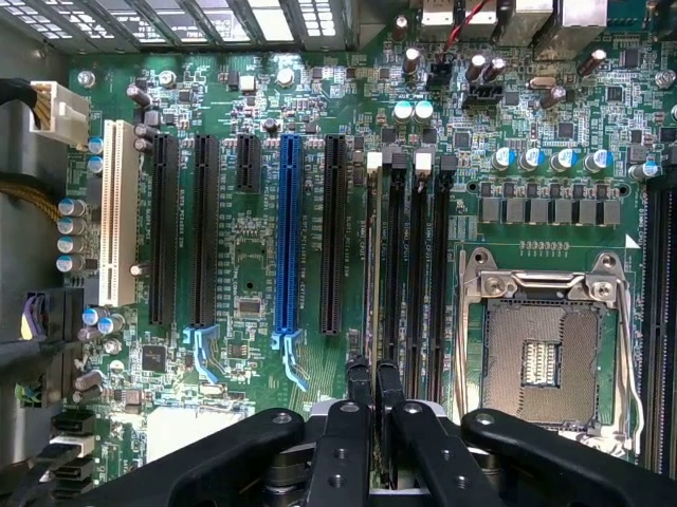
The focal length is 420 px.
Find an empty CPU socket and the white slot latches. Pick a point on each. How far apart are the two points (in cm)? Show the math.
Empty CPU socket: at (549, 354), depth ~ 18.5 cm
White slot latches: at (374, 163), depth ~ 17.5 cm
Gap in the image plane ~ 11.5 cm
Depth gap = 18.5 - 17.5 = 1.0 cm
Straight-line distance = sqrt(gap in the image plane**2 + depth gap**2) = sqrt(11.5**2 + 1.0**2) = 11.5 cm
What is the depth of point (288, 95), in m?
0.197
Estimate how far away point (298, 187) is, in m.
0.192
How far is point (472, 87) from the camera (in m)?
0.183
